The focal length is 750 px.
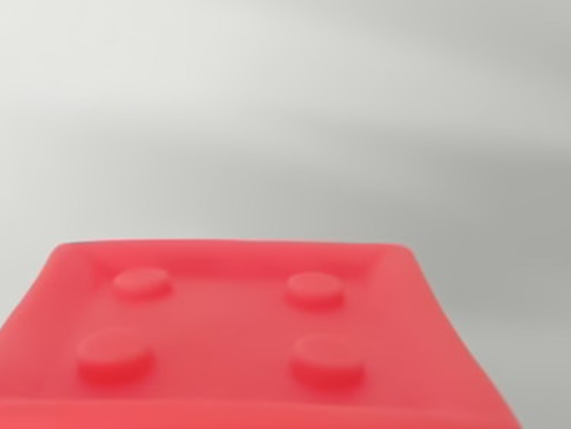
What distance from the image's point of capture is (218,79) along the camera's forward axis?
0.255 meters

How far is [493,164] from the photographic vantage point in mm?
267

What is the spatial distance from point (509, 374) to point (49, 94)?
0.642ft

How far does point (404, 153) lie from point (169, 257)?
0.169m

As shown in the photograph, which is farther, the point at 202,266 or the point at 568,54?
the point at 568,54

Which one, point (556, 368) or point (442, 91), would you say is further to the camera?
point (556, 368)

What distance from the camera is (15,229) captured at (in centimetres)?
26.4

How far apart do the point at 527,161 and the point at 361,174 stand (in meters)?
0.057

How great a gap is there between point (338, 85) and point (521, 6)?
63 mm

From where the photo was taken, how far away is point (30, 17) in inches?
9.72

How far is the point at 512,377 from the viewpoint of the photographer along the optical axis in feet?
0.943

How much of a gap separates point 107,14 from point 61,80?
0.027 m

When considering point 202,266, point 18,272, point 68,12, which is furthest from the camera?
point 18,272

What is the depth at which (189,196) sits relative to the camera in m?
0.264

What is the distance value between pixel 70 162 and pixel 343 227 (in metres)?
0.099

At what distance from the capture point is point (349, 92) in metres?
0.258

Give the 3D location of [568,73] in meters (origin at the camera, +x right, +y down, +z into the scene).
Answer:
(0.094, -0.047, 0.260)

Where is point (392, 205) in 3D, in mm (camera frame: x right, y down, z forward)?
(38, -3, 268)

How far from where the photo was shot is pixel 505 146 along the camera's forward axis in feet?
0.870

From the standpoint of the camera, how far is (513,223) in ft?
0.893

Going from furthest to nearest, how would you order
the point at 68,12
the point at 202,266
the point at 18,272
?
1. the point at 18,272
2. the point at 68,12
3. the point at 202,266

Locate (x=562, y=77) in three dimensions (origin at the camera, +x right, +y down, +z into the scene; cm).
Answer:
(9.2, -4.5, 26.1)
